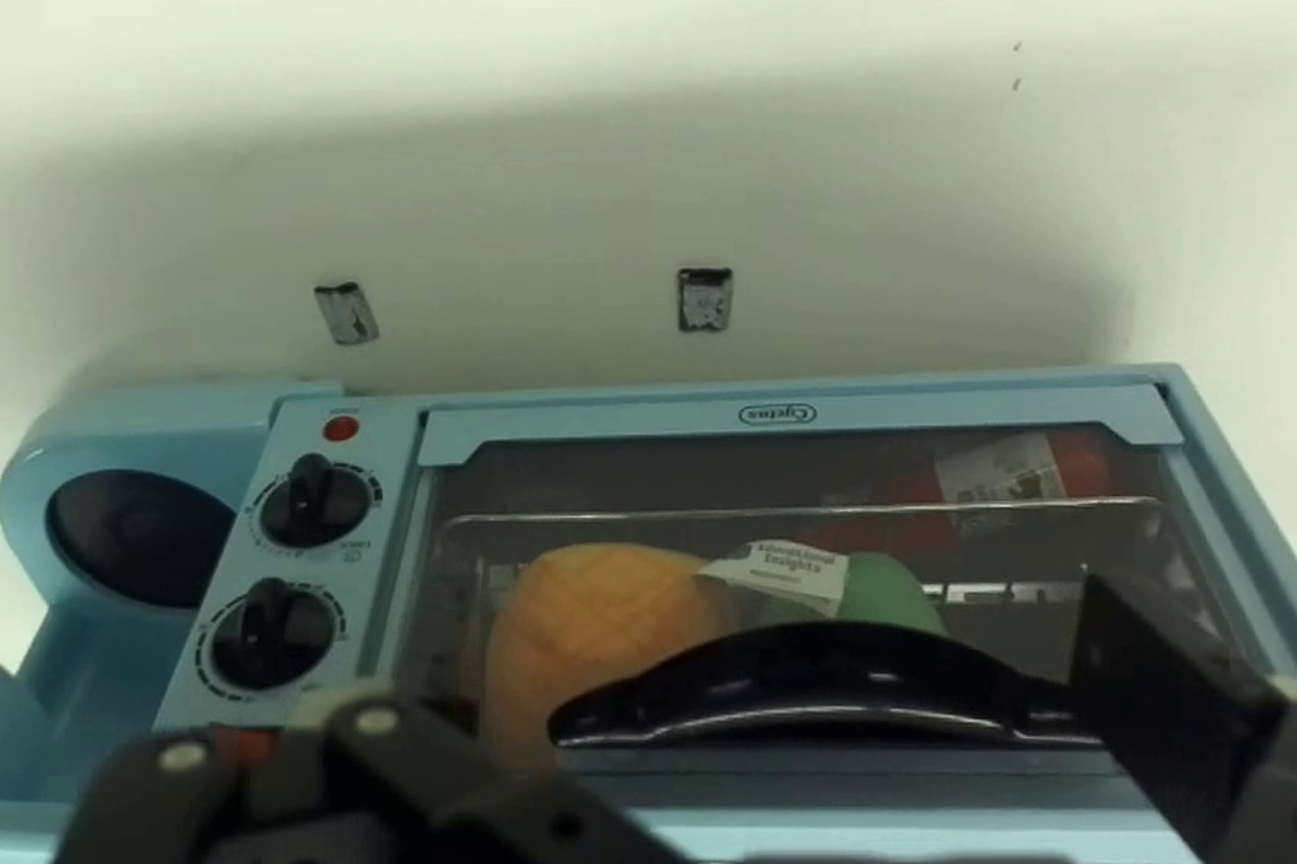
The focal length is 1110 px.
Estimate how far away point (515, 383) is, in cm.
44.1
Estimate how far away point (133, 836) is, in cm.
9.8
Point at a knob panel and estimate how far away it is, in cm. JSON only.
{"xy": [289, 571], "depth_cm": 35.0}
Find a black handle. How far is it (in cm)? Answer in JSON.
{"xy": [810, 683], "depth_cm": 26.1}
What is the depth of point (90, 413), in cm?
43.3
